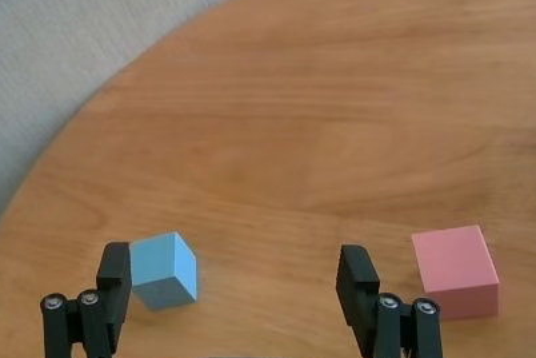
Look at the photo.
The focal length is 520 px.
| width of the pink block in scene | 3.0 cm |
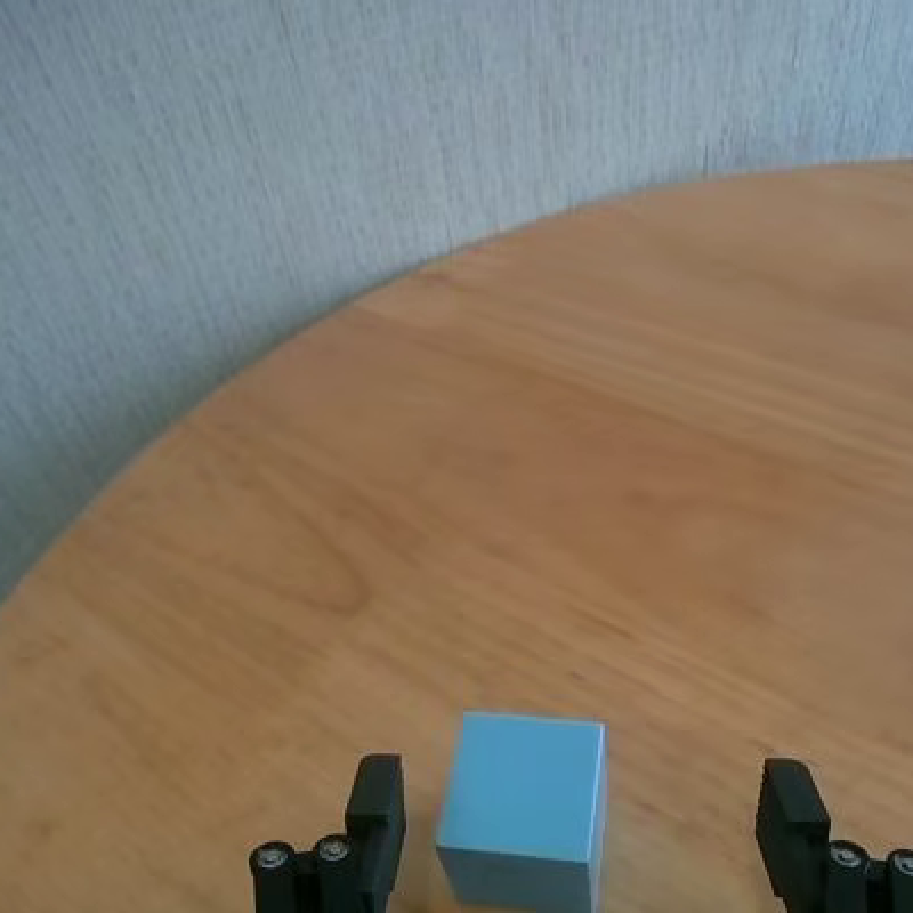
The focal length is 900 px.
| width of the light blue block in scene | 3.1 cm |
